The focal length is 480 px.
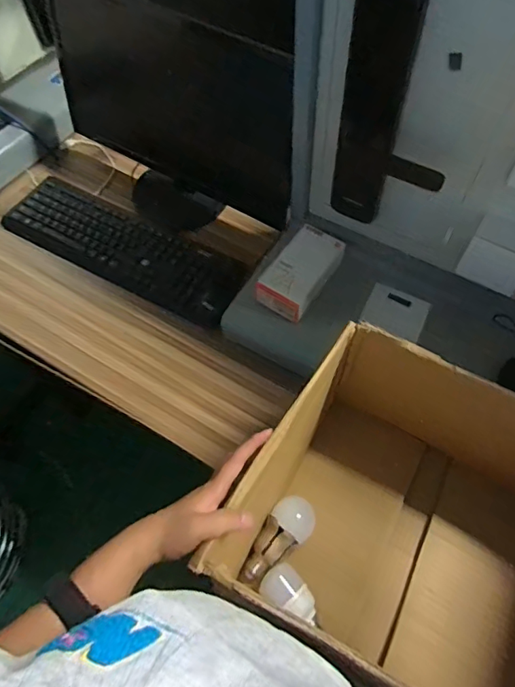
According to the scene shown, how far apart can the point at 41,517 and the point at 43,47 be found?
4.117 ft

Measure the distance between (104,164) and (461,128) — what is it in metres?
0.81

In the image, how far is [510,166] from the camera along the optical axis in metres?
0.55

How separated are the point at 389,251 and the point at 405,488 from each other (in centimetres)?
37.7

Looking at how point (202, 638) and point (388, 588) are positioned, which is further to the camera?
point (388, 588)

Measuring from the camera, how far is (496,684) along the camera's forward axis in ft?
2.01

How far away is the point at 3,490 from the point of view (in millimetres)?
1478

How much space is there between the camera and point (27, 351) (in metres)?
1.01

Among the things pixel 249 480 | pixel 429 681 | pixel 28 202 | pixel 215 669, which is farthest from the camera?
pixel 28 202

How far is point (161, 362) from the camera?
89.3 cm

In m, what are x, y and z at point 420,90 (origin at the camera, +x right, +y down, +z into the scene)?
(0.203, -0.314, 0.544)

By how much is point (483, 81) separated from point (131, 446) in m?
1.45

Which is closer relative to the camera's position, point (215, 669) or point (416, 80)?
point (215, 669)

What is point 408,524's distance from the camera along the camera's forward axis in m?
0.69

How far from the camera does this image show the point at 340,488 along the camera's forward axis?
0.74 metres

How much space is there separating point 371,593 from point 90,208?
2.754ft

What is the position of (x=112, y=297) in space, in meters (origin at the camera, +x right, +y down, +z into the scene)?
(-0.269, -0.093, 0.935)

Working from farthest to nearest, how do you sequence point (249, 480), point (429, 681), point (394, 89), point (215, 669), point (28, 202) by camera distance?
1. point (28, 202)
2. point (429, 681)
3. point (394, 89)
4. point (249, 480)
5. point (215, 669)

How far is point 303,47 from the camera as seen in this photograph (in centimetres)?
57.8

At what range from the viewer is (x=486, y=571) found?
2.126 feet

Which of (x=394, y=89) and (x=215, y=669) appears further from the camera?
(x=394, y=89)

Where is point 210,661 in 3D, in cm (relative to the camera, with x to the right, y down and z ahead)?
(-2.4, 17.5, 29.6)

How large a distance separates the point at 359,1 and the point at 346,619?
0.74m
